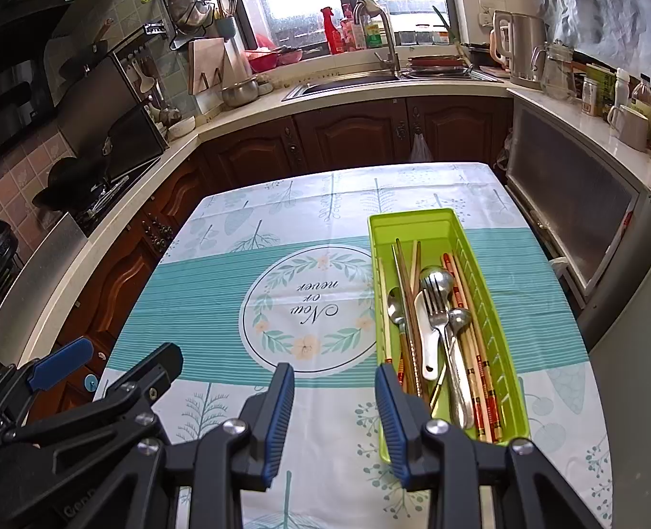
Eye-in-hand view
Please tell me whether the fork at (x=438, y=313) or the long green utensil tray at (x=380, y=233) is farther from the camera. the long green utensil tray
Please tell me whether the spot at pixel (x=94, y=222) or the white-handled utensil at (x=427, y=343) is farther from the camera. the spot at pixel (x=94, y=222)
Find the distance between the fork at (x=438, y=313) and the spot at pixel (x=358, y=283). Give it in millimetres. 113 mm
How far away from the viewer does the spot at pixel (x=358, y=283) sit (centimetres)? 36.6 cm
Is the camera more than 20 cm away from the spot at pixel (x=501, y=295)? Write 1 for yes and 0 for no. 1
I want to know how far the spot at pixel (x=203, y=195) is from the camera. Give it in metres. 0.955 m
